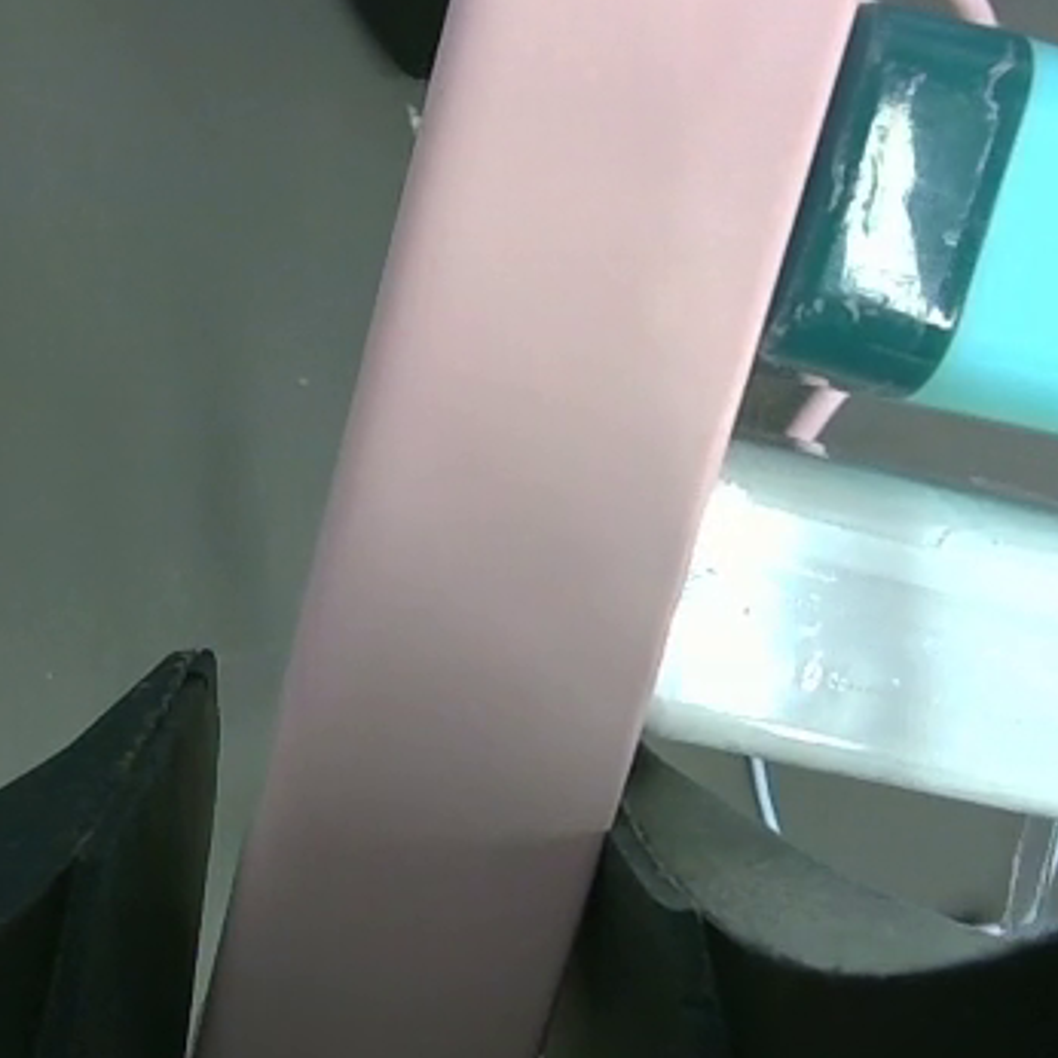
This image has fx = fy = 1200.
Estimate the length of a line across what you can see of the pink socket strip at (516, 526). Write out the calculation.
Physical size ≈ 2.6 cm
Opposite edges: (338, 473), (684, 576)
Size in the image = √((684 − 338)² + (576 − 473)²) = 361 px
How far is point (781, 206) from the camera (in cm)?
8.2
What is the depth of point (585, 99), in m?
0.08
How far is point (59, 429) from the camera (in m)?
0.25
